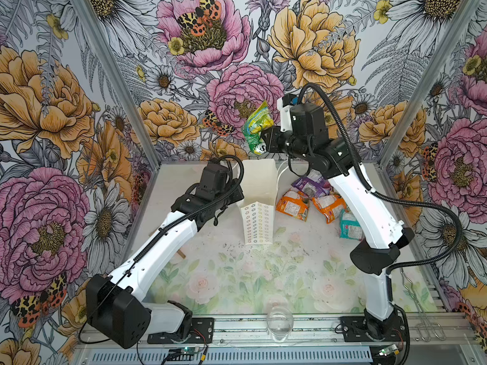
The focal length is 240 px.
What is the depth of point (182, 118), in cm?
107.6
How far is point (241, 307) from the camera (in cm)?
80.6
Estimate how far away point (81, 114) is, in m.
0.751
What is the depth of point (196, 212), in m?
0.529
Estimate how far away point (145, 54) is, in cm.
86.7
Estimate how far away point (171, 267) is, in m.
0.892
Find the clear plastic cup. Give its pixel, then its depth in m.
(280, 320), 0.786 m
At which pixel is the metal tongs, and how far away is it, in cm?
(423, 329), 76.4 cm
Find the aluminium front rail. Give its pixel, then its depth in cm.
(421, 328), 77.2 cm
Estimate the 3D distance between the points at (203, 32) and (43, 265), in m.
0.849
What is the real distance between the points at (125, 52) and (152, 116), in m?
0.270
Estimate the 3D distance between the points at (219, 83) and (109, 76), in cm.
40.6
